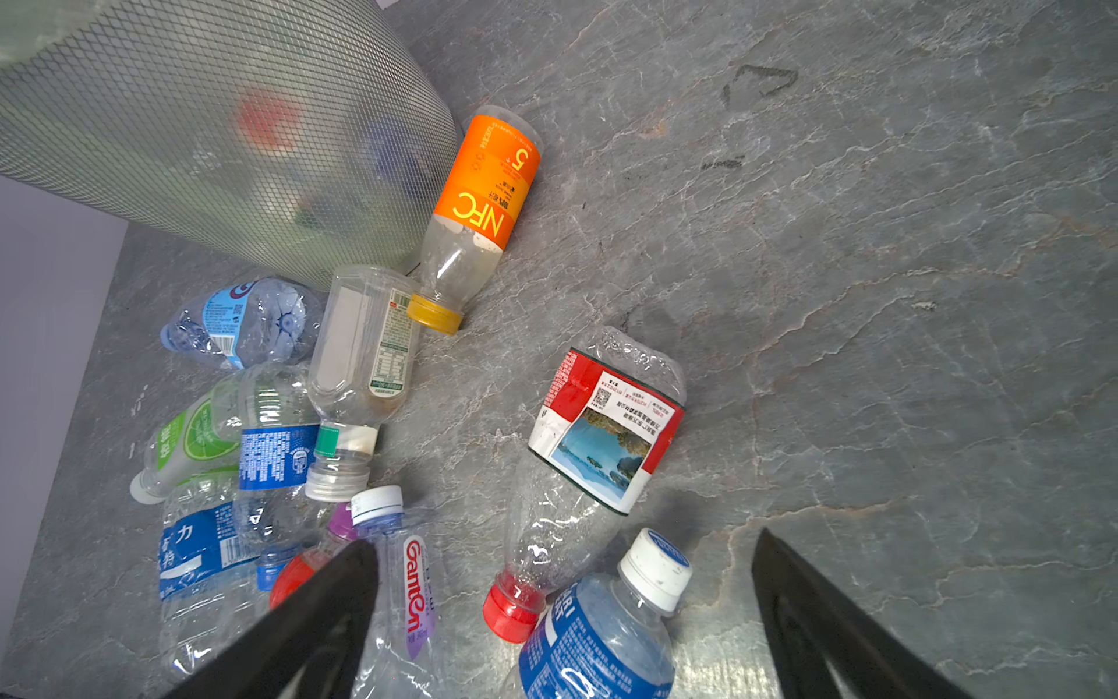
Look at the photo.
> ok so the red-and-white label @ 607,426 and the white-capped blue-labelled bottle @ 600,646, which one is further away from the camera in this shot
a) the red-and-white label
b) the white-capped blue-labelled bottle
a
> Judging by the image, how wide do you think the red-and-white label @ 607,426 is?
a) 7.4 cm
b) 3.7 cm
a
